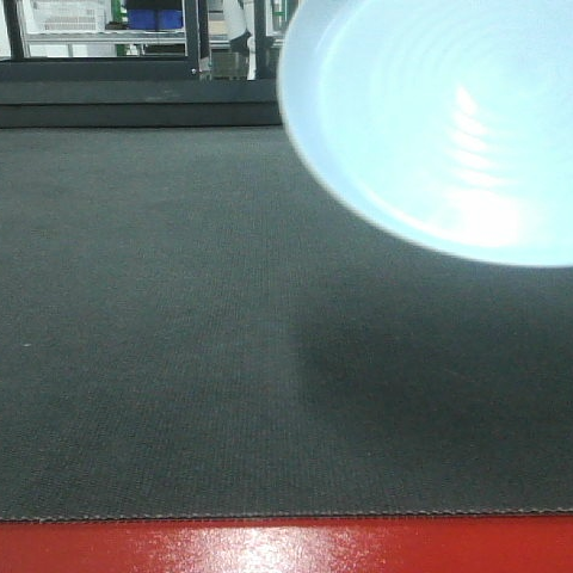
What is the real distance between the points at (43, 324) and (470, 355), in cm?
27.5
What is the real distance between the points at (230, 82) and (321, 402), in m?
0.84
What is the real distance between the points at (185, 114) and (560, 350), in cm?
84.9
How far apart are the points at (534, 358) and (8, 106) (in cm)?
101.7
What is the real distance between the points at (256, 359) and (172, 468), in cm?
9.9
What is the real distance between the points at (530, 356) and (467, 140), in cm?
15.5
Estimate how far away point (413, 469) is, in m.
0.26
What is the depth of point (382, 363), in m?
0.34
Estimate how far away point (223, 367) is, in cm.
33.9
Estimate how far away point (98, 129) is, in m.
1.04
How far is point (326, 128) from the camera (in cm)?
27.9
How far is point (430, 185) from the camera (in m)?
0.25
